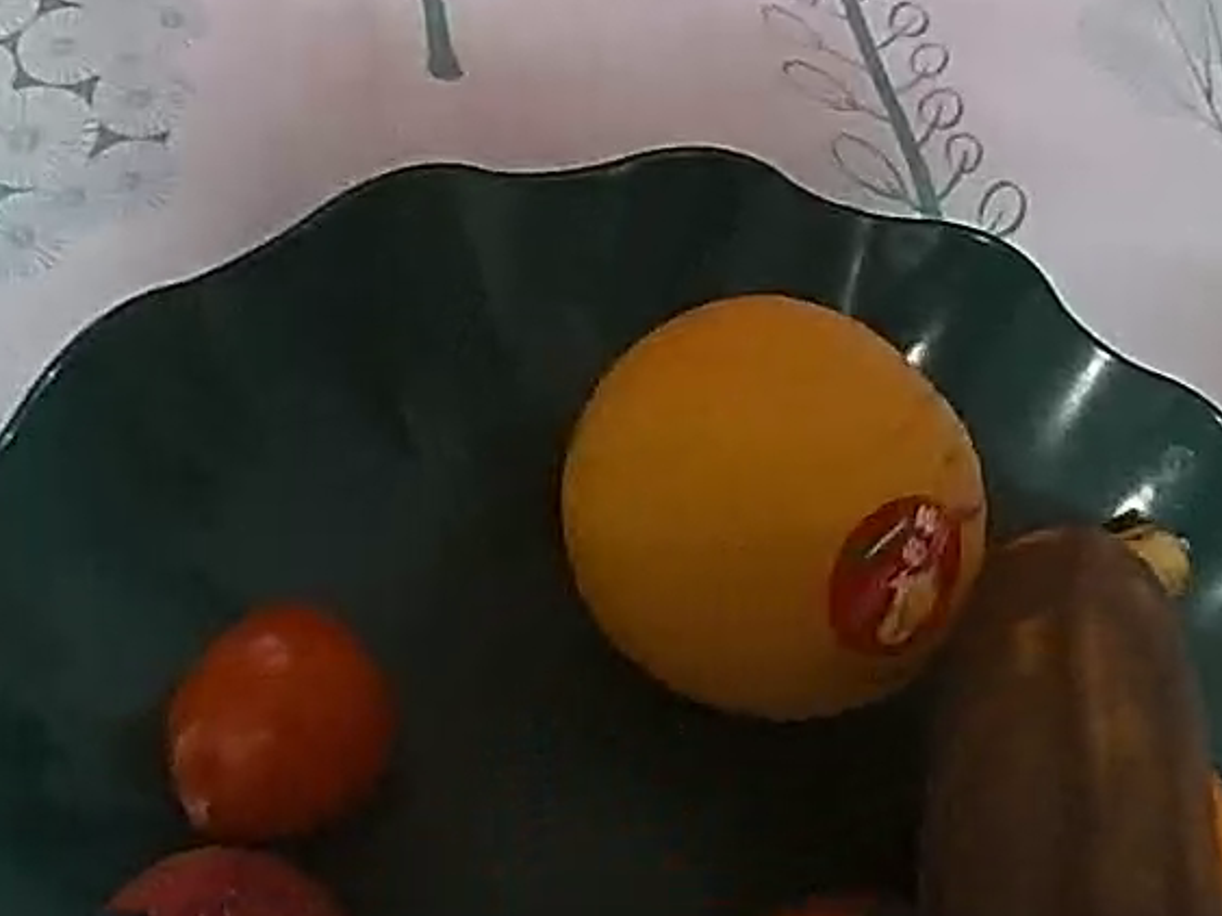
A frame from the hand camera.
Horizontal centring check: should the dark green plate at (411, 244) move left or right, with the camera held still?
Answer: right
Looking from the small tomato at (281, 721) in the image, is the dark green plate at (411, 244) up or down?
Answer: up
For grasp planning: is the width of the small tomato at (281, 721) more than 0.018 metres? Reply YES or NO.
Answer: YES
